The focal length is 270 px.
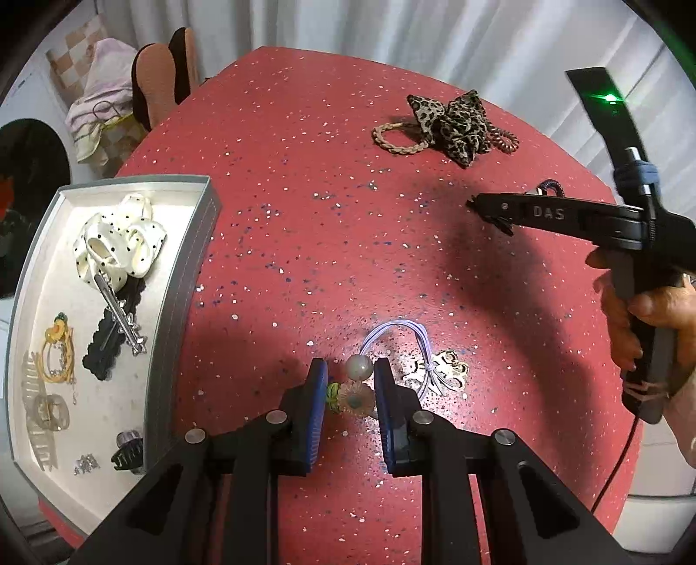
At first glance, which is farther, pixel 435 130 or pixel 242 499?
pixel 435 130

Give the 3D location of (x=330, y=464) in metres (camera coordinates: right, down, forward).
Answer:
(-0.012, 0.101, 0.141)

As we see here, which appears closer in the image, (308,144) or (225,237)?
(225,237)

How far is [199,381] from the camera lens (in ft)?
0.473

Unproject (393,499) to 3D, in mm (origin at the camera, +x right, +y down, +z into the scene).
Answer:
(28, 131, 137)

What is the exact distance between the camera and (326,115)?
0.771 feet

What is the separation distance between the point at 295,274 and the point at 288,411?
110 millimetres

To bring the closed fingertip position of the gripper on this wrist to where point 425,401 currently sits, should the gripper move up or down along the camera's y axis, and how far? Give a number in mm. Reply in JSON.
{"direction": "down", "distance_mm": 33}

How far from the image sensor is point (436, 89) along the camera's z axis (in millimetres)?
299

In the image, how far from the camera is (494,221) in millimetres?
219

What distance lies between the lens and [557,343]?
0.191 meters

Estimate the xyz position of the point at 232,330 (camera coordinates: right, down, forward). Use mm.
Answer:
(-75, 20, 158)

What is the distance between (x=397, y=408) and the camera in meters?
0.084

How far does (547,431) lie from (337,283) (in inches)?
8.55

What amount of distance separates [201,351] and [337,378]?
0.089 metres

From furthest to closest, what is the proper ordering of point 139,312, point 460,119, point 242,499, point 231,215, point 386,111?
point 386,111 > point 460,119 > point 231,215 > point 139,312 > point 242,499

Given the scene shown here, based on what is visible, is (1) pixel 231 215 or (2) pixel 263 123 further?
(2) pixel 263 123

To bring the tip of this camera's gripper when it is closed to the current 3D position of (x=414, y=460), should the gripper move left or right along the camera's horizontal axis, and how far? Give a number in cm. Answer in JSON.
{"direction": "right", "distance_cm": 1.8}

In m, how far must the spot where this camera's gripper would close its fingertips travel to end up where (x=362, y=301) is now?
0.056

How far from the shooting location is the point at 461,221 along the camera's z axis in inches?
8.35

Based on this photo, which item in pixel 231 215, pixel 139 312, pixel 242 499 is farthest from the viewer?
pixel 231 215

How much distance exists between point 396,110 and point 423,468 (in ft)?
1.094

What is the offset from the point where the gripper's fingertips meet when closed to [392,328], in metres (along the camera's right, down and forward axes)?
(0.027, -0.015, 0.042)

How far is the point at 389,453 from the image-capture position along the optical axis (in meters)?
0.067

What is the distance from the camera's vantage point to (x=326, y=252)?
183mm

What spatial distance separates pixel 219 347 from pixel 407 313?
12.5 centimetres

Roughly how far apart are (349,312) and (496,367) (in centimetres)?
11.7
